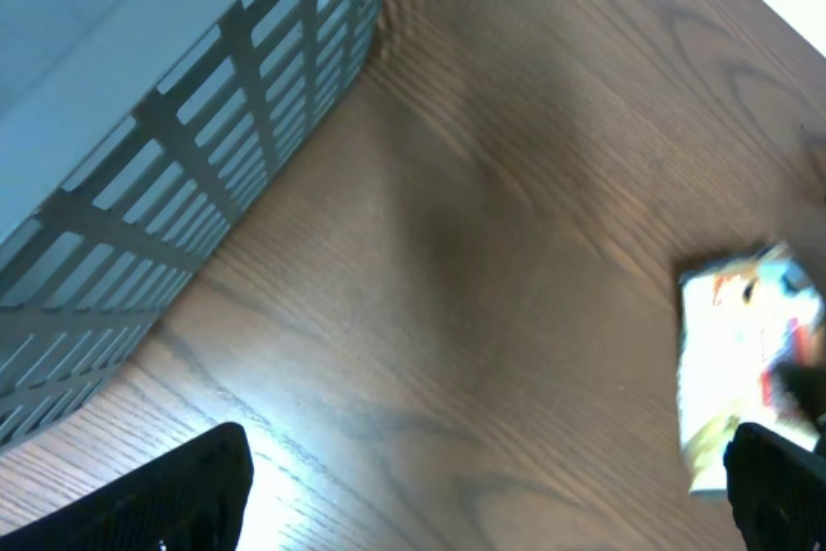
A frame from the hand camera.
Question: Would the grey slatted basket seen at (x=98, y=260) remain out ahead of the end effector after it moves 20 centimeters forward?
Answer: no

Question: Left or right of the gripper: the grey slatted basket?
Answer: My answer: left.

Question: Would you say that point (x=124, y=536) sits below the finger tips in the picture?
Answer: Yes.

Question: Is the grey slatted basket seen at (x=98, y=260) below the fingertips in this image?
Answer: No.

